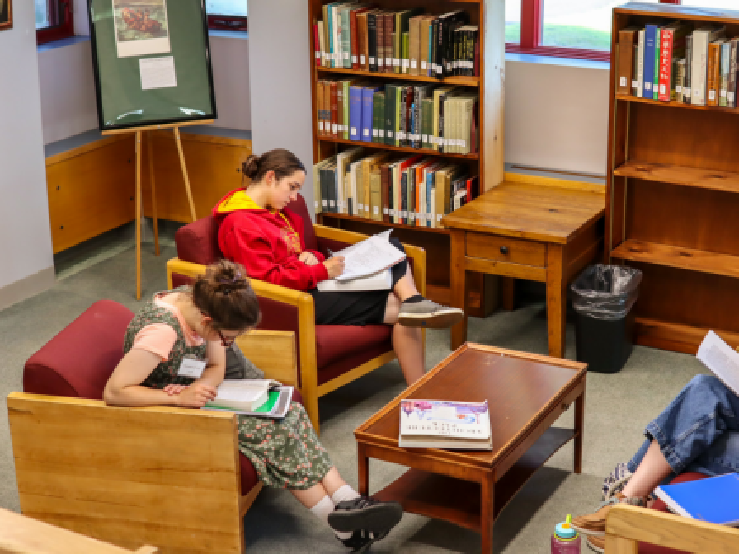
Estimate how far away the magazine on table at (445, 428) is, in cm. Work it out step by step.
Edges: (399, 425), (490, 427)
Real size ≈ 29.1 cm
Size in the image = √((490 − 399)² + (427 − 425)²) = 91 px
Focal length ≈ 1020 px
Distance = focal length × real size ÷ size in the image = 1020 × 29.1 ÷ 91 = 326.2 cm
